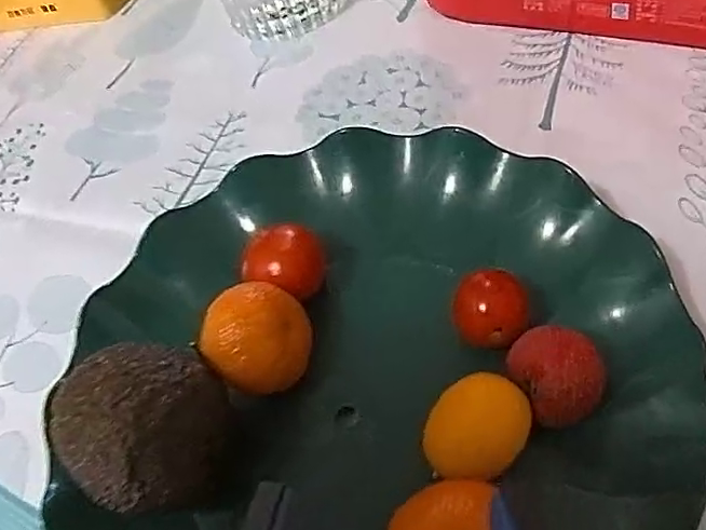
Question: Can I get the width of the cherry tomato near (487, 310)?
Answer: 27 millimeters.

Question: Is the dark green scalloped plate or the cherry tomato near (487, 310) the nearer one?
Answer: The cherry tomato.

